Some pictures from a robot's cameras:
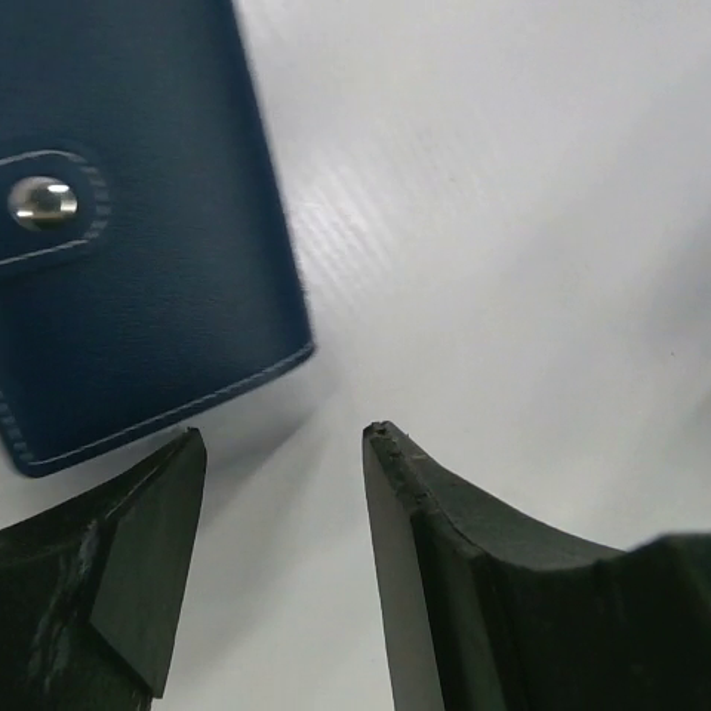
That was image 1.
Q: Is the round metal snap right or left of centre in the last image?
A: left
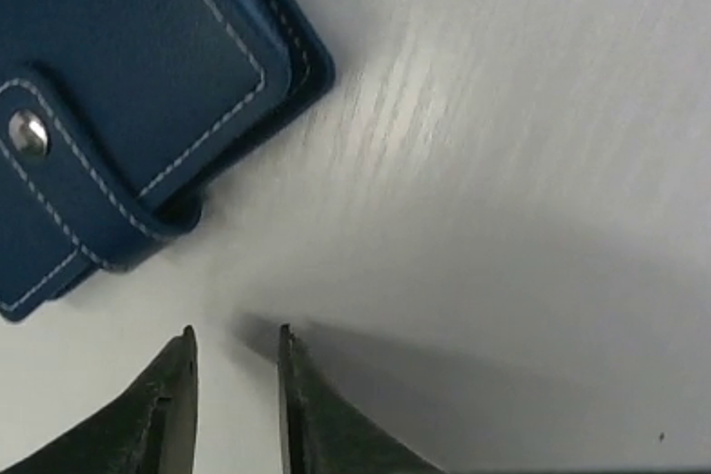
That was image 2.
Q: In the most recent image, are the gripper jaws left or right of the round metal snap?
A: right
